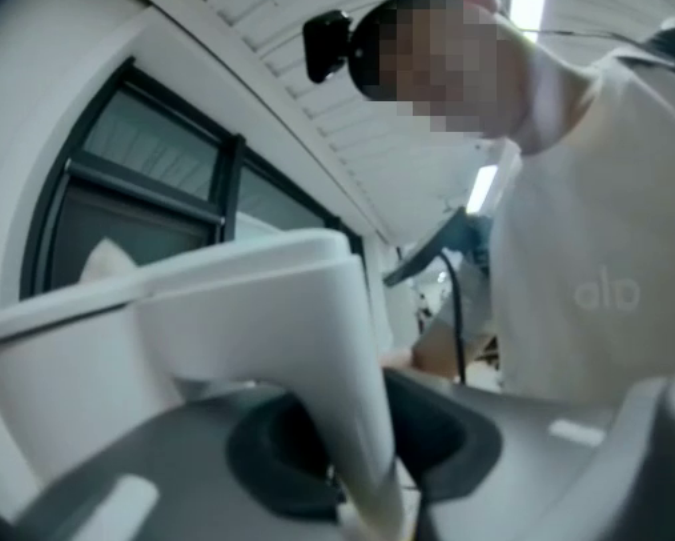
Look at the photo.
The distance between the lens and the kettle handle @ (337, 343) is 0.06 m.
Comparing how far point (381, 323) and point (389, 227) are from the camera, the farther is point (389, 227).
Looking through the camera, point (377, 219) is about 3.48 m away.
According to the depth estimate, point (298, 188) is 2.07 m from the camera.
